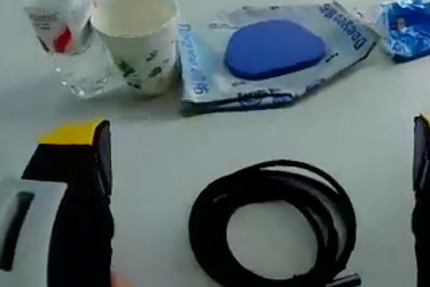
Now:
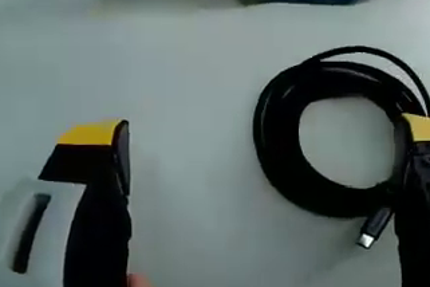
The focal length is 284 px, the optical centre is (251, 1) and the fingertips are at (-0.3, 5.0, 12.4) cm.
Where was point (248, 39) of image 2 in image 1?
[186, 151]
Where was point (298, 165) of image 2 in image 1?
[227, 261]
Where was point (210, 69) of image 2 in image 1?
[153, 178]
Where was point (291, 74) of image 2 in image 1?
[221, 183]
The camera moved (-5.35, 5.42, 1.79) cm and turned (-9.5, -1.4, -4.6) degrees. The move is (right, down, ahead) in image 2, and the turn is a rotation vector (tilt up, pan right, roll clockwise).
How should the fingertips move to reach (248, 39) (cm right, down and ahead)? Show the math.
Same point in image 1: (186, 151)
Lens distortion: too large to triangulate
Estimated depth ≈ 20.3 cm
Right of the camera = (x - centre x) · depth / focal length = (248 - 251) · 20.3 / 284 = -0.2 cm
Down from the camera = (y - centre y) · depth / focal length = (39 - 1) · 20.3 / 284 = 2.7 cm
From the fingertips = (right, down, depth) - fingertips = (-0.2, 2.7, 20.3) - (-0.3, 5.0, 12.4) = (0.1, -2.3, 7.9) cm
Would closing now pinch that exact spot? no
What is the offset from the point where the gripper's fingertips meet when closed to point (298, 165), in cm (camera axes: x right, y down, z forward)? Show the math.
Same point in image 1: (227, 261)
Lens distortion: too large to triangulate
Estimated depth ≈ 13.2 cm
Right of the camera ≈ 2.5 cm
Down from the camera ≈ 8.7 cm
From the fingertips = (right, down, depth) - fingertips = (2.5, 8.7, 13.2) - (-0.3, 5.0, 12.4) = (2.8, 3.7, 0.8) cm
Would closing now pinch that exact spot? no
